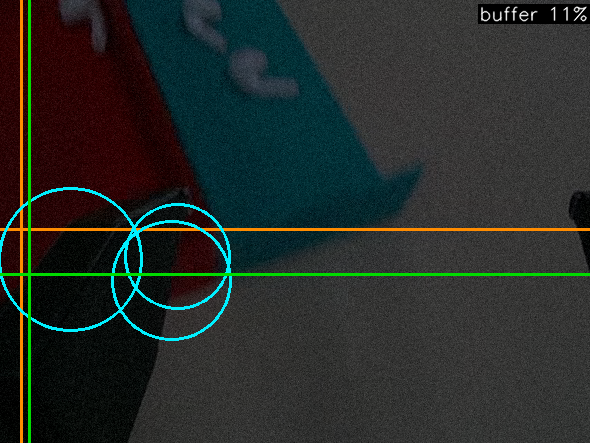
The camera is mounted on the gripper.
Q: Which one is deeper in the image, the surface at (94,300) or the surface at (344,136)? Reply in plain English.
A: The surface at (344,136) is further.
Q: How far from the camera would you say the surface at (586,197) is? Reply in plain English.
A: Maybe 9.3cm.
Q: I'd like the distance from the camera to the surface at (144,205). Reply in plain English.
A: Roughly 8.8cm from the viewpoint.
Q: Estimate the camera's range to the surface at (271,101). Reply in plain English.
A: 25.5cm from the camera.
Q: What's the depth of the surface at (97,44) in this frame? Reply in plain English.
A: The surface at (97,44) sits about 25.5cm away.
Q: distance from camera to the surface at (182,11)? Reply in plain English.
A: The camera is 27.4cm from the surface at (182,11).
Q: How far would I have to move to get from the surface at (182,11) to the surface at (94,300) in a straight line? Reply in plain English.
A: Roughly 24.0cm in a straight line.
